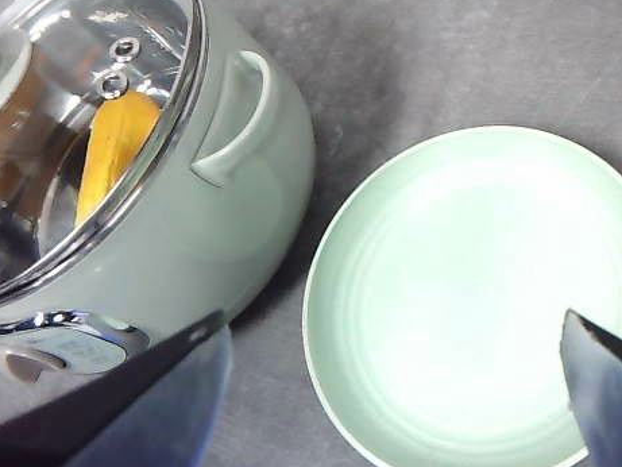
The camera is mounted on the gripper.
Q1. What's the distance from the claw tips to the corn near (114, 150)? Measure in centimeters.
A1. 32.7 centimeters

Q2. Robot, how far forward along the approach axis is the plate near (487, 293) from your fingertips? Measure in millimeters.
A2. 189 millimeters

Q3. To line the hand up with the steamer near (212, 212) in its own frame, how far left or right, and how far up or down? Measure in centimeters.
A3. left 9.9 centimeters, then down 4.9 centimeters

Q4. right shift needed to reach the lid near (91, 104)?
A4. no

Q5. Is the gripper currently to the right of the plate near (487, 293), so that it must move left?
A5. no

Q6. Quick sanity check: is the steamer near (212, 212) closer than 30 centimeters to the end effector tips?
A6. yes

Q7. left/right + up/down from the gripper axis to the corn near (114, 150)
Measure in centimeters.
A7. left 18.3 centimeters, then down 3.6 centimeters

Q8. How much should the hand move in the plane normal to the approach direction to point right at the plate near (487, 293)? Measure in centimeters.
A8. right 5.2 centimeters, then down 9.7 centimeters

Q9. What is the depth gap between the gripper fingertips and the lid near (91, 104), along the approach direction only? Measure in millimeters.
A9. 328 millimeters

